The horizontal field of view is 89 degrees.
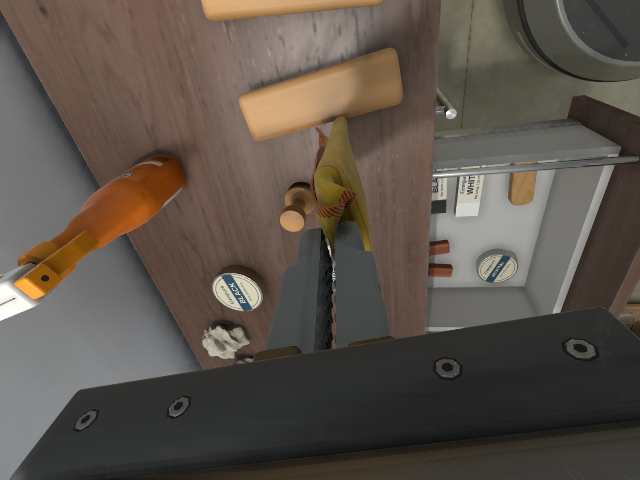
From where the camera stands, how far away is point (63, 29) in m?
0.325

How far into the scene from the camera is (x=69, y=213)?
40.0 cm

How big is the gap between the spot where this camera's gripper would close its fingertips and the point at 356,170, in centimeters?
5.5

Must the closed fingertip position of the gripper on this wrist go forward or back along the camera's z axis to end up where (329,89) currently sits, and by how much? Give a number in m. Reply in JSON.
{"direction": "forward", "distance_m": 0.137}

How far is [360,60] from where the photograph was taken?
27.5cm

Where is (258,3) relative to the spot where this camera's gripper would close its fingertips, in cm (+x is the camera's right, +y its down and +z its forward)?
(-5.5, -19.1, 10.8)

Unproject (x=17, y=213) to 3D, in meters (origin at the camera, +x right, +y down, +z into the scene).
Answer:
(-0.319, -0.028, 0.343)

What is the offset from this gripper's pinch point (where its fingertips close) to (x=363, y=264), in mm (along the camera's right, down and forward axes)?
(9, 7, -41)

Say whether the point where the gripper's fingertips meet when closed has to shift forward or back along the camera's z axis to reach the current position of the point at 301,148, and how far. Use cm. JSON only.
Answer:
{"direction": "forward", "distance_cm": 20.8}

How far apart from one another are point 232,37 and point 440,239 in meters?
0.526

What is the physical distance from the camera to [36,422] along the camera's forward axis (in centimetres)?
35.3

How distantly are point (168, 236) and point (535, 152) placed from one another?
20.43 inches

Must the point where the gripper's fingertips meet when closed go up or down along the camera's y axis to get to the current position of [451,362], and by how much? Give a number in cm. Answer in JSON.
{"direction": "down", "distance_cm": 1.9}

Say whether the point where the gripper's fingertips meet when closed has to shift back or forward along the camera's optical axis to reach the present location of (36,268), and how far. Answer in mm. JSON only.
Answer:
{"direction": "forward", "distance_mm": 58}

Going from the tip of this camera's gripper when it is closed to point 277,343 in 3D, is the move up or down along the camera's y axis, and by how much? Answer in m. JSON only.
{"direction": "down", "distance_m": 0.027}

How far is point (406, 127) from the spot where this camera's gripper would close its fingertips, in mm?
230

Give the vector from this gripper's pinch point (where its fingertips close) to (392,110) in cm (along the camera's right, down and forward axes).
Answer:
(6.6, -13.1, 17.3)

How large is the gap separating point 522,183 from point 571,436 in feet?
1.981

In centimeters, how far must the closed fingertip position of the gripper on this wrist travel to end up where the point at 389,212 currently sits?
25.3

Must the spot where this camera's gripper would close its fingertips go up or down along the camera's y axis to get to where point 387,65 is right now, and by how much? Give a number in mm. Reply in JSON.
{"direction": "up", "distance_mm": 148}
